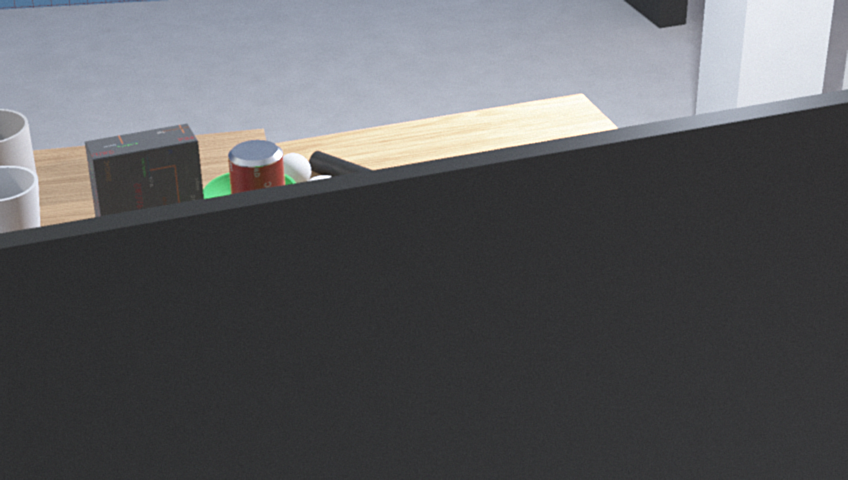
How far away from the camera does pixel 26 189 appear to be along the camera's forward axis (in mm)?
1469

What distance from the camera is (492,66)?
3.784 metres

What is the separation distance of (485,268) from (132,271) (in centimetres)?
25.4

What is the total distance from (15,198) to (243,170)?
21.6 cm

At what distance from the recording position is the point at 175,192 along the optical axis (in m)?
1.353

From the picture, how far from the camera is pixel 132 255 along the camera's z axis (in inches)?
38.50

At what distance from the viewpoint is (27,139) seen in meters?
1.622

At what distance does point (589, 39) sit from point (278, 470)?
9.706ft

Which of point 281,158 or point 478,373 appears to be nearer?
point 478,373

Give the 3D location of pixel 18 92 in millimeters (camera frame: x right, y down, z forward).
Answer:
(-1002, -364, 3688)

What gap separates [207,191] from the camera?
1.587 meters

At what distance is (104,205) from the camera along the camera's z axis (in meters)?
1.333

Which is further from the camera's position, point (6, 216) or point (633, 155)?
point (6, 216)

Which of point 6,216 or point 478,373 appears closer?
point 478,373

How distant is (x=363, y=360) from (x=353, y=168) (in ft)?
1.946

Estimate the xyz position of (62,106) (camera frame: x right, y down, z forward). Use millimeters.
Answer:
(-875, -323, 3614)

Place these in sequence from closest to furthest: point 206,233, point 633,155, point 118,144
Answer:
1. point 206,233
2. point 633,155
3. point 118,144

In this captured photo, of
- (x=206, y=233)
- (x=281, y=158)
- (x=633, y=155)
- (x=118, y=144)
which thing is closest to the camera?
(x=206, y=233)

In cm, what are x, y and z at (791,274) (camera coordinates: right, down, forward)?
(29.0, 2.7, 117.8)

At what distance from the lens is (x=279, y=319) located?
3.411ft

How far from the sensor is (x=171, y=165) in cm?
133.9

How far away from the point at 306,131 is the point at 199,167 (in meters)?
2.136

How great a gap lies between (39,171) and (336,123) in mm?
1834
